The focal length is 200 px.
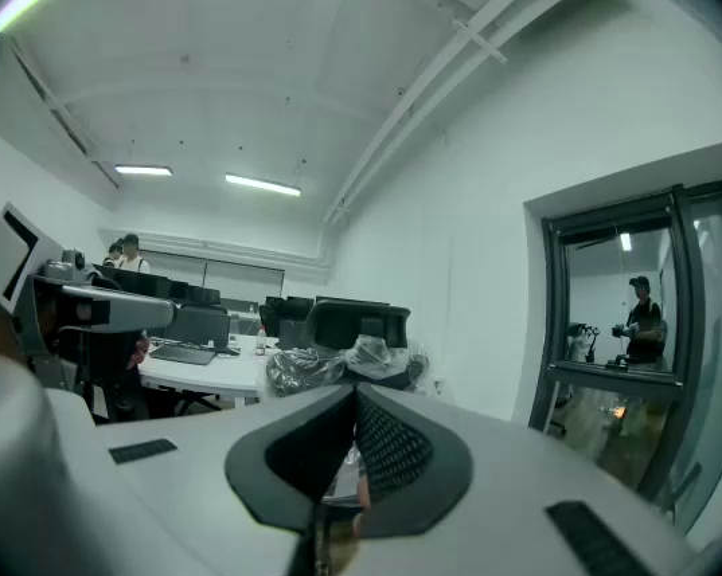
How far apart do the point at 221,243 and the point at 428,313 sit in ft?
12.601

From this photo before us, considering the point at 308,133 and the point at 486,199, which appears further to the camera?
the point at 308,133

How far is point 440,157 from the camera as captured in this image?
1.536 m

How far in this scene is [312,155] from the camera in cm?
278.0

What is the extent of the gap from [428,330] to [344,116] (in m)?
2.570

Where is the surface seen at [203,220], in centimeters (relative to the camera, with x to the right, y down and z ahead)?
(-306.5, -131.4, 328.6)

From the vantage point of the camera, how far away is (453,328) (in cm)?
124.5

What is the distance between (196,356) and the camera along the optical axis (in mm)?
981

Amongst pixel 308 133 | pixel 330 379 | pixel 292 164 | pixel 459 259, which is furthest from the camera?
pixel 292 164

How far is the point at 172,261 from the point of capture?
3.472 meters

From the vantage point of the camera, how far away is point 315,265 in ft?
13.801

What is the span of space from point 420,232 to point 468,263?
64.7 centimetres

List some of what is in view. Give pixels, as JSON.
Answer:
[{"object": "person", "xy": [639, 317]}, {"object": "wrapped chair", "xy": [342, 348]}]

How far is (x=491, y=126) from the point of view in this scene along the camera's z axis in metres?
1.027

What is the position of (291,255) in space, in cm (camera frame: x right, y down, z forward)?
(-138.1, -63.9, 387.2)

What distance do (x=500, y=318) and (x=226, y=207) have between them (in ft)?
14.919

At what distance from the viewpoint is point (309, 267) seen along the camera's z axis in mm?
4177

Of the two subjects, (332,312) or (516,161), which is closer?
(332,312)
